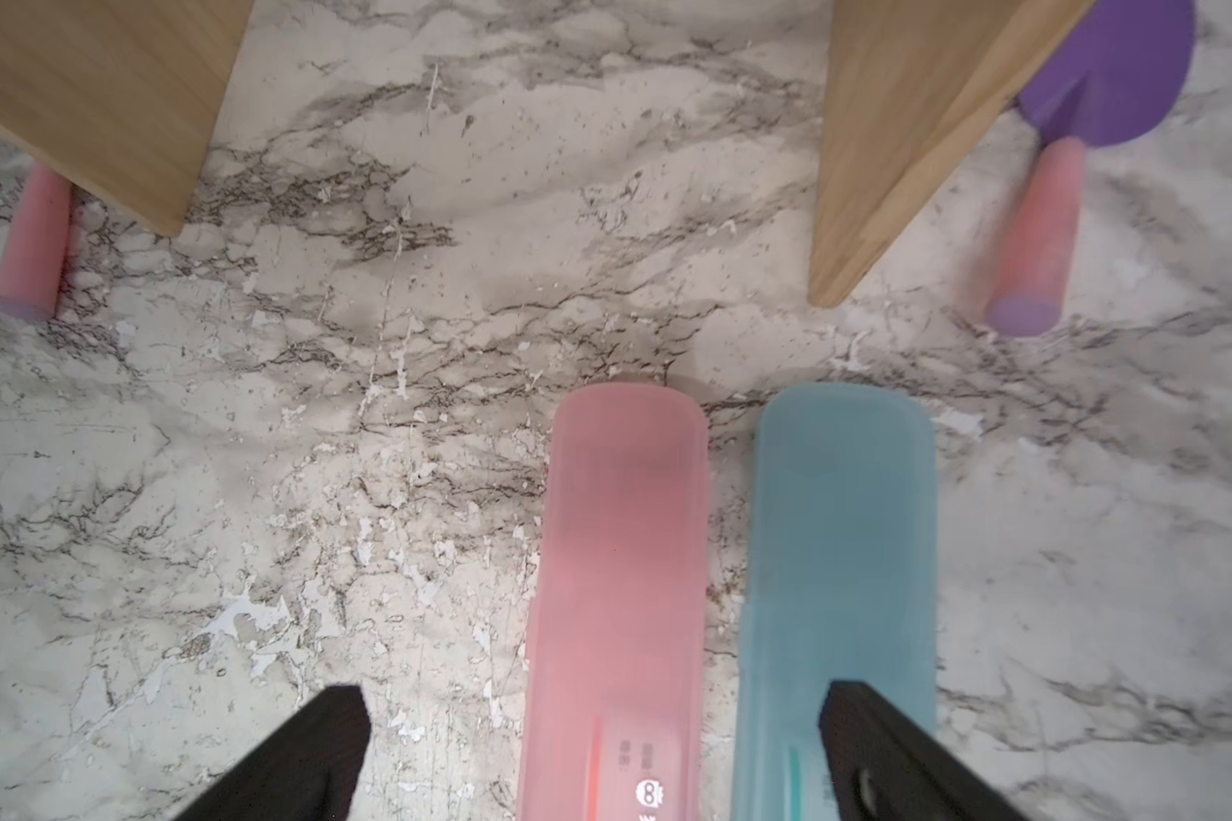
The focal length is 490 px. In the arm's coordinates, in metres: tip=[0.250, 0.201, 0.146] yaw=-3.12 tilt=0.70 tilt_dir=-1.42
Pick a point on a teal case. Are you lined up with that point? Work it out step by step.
Teal case: at (841, 550)
Spot straight below the gripper: (612, 627)
Error right in the image: about 0.102 m
Error up in the image: about 0.033 m
Image right, in the arm's axes = (cos(yaw), sin(yaw)) = (cos(-3.12), sin(-3.12)) = (-1.000, -0.022)
Image up, in the arm's axes = (-sin(yaw), cos(yaw)) = (0.022, -1.000)
Move = error right * image right + error up * image up = 0.102 * (-1.000, -0.022) + 0.033 * (0.022, -1.000) = (-0.101, -0.035) m
Goal = tip + move = (0.250, 0.201) + (-0.101, -0.035) = (0.149, 0.166) m
Length of the move = sqrt((-0.101)^2 + (-0.035)^2) = 0.107 m
Lined up (within 0.02 m)? 0.107 >= 0.02, so no
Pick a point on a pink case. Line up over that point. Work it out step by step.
Pink case: at (616, 594)
Spot straight below the gripper: (612, 627)
Error right in the image: about 0.002 m
Error up in the image: about 0.014 m
Image right, in the arm's axes = (cos(yaw), sin(yaw)) = (cos(-3.12), sin(-3.12)) = (-1.000, -0.022)
Image up, in the arm's axes = (-sin(yaw), cos(yaw)) = (0.022, -1.000)
Move = error right * image right + error up * image up = 0.002 * (-1.000, -0.022) + 0.014 * (0.022, -1.000) = (-0.002, -0.014) m
Goal = tip + move = (0.250, 0.201) + (-0.002, -0.014) = (0.248, 0.187) m
Length of the move = sqrt((-0.002)^2 + (-0.014)^2) = 0.014 m
Lined up already (within 0.02 m)? 0.014 < 0.02, so yes
